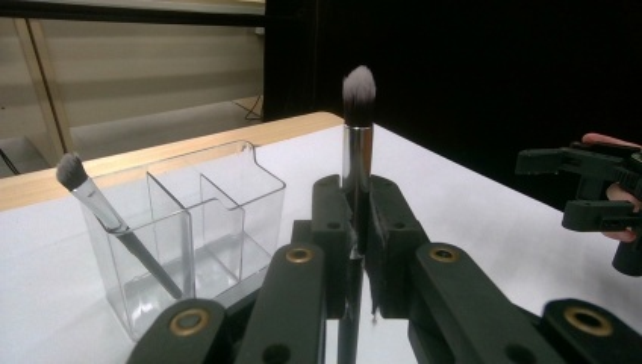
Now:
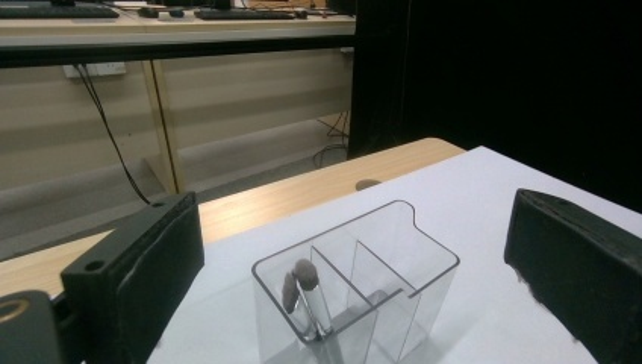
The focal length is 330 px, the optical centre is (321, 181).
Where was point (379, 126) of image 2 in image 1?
[292, 109]
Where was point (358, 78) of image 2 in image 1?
[269, 59]
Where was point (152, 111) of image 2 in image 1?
[32, 82]
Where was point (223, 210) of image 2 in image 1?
[98, 170]
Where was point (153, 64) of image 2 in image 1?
[31, 27]
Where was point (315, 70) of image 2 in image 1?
[228, 50]
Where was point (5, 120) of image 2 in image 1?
out of view
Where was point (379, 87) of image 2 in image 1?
[290, 69]
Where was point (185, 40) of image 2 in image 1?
[67, 0]
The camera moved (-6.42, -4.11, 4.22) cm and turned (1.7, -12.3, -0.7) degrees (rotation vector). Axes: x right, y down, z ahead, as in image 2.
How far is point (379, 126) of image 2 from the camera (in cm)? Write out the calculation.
In image 1: (292, 109)
Lens distortion: small
Corrected for the turn = (292, 109) rotated by (-1.7, 12.3, 0.7) degrees = (364, 119)
Disparity in x = 364 - 379 = -15 px
Pixels from centre = 364 - 321 = 43 px
Depth = (focal length × move right - pixels from centre × move ahead) / disparity = (330 × (-6.42) - 43 × 4.22) / (-15) = (-2118.6 - 181.46) / (-15) = -2300.06 / (-15) = 153.3 cm
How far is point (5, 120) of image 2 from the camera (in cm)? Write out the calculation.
In image 1: out of view, so can't triangulate
Depth by eye ≈ 100.5 cm
